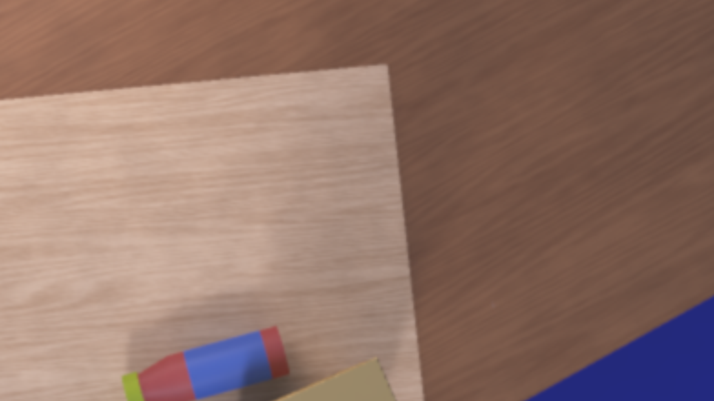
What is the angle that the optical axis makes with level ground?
79 degrees
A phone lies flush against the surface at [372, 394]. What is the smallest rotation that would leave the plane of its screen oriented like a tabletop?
0 degrees
